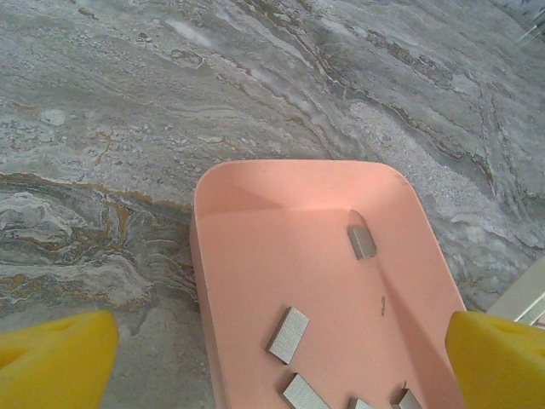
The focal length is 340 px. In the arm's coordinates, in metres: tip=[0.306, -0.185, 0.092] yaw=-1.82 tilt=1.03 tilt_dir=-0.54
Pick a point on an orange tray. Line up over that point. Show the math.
Orange tray: pixel (271, 247)
Where the gripper would land: (213, 355)
Gap right in the picture ≈ 0.028 m
Gap up in the picture ≈ 0.058 m
Picture right, in the arm's axes = (cos(yaw), sin(yaw)) = (cos(-1.82), sin(-1.82)) = (-0.247, -0.969)
Picture up, in the arm's axes = (-sin(yaw), cos(yaw)) = (0.969, -0.247)
Move = gap right * picture right + gap up * picture up = 0.028 * (-0.247, -0.969) + 0.058 * (0.969, -0.247) = (0.049, -0.041) m
Goal = tip + move = (0.306, -0.185) + (0.049, -0.041) = (0.355, -0.226) m
Distance to move = sqrt(0.049^2 + (-0.041)^2) = 0.064 m
Lined up before moving (within 0.02 m)? 0.064 >= 0.02, so no
